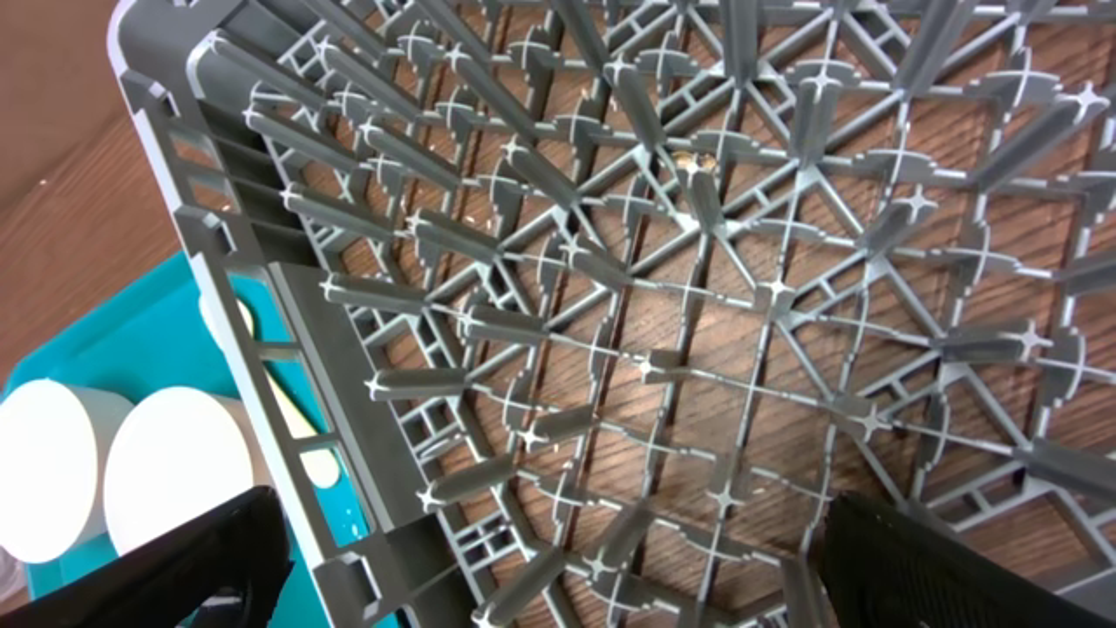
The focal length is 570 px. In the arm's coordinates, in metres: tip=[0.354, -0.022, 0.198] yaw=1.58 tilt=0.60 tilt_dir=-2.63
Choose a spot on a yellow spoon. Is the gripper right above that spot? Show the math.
Yellow spoon: at (323, 470)
Spot straight below the gripper: (680, 414)
Error right in the image ≈ -0.216 m
Error up in the image ≈ -0.041 m
Image right, in the arm's axes = (cos(yaw), sin(yaw)) = (cos(1.58), sin(1.58)) = (-0.009, 1.000)
Image up, in the arm's axes = (-sin(yaw), cos(yaw)) = (-1.000, -0.009)
Move = error right × image right + error up × image up = -0.216 × (-0.009, 1.000) + (-0.041) × (-1.000, -0.009) = (0.043, -0.216) m
Target = tip + move = (0.354, -0.022) + (0.043, -0.216) = (0.397, -0.238) m
Distance to move = √(0.043² + (-0.216)²) = 0.220 m
Lined up (within 0.02 m)? 0.220 ≥ 0.02, so no
